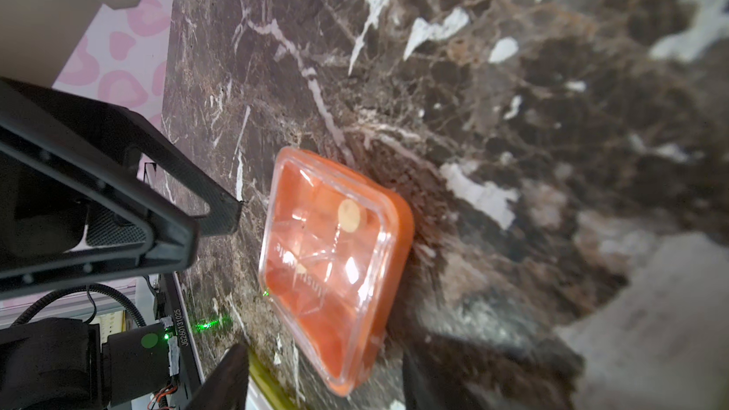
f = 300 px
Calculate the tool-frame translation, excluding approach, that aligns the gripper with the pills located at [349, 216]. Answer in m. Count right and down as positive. 0.009, -0.034
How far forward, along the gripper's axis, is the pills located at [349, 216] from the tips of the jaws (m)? 0.027
